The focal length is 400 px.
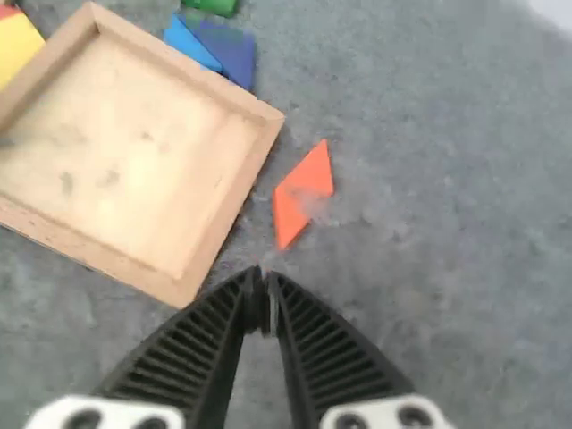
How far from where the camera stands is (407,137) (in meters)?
0.272

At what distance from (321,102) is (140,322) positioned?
16.9 cm

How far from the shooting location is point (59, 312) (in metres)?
0.175

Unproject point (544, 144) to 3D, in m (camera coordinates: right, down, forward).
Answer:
(0.193, -0.054, 0.312)

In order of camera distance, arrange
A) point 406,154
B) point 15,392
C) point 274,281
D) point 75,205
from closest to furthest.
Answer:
point 274,281 < point 15,392 < point 75,205 < point 406,154

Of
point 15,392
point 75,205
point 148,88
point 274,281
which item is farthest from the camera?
point 148,88

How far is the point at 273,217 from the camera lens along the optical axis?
0.222 meters

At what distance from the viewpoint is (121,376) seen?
3.22 inches

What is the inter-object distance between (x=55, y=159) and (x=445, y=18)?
0.309 meters

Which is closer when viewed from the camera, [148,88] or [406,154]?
[148,88]

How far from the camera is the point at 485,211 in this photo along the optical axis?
0.879ft

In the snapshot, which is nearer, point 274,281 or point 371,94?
point 274,281

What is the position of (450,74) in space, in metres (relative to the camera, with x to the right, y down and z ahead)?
(0.120, -0.108, 0.310)

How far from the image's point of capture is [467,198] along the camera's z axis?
0.268 meters

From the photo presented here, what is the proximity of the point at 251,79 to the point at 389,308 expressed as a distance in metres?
0.157

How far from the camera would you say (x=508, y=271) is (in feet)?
0.837

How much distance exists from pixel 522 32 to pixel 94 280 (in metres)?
0.393

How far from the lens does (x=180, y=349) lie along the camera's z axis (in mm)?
92

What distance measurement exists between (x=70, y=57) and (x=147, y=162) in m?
0.073

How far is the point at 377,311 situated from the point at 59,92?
0.204m

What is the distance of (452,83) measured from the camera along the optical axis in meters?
0.307

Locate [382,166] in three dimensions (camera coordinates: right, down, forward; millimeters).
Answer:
(56, -31, 257)
